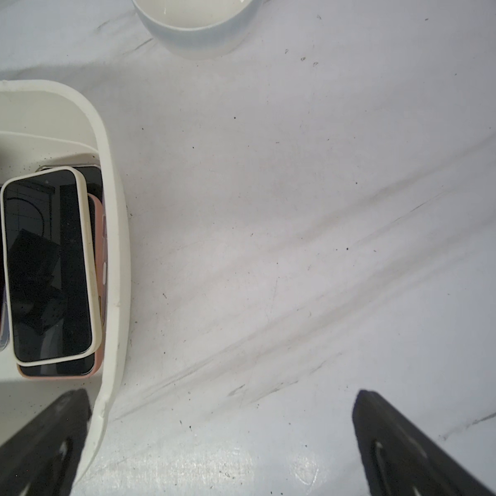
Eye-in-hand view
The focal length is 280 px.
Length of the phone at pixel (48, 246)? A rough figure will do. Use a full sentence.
The physical length of the phone at pixel (48, 246) comes to roughly 15 cm.
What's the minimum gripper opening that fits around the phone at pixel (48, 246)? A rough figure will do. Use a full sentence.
The width of the phone at pixel (48, 246) is 8 cm.
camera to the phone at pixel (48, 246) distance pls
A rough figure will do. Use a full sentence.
The phone at pixel (48, 246) sits 23 cm from the camera.
